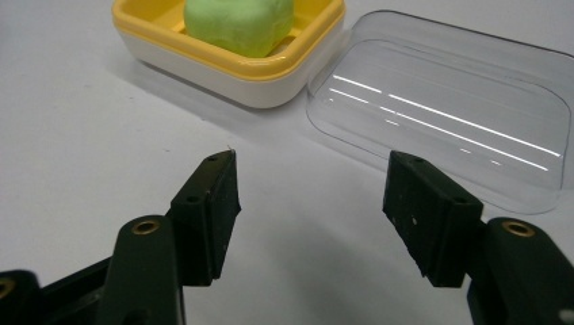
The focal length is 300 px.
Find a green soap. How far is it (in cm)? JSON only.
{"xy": [241, 25], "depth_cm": 15.6}
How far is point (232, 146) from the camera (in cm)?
15.9
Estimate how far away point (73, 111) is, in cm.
18.2
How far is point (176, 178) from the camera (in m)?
0.150
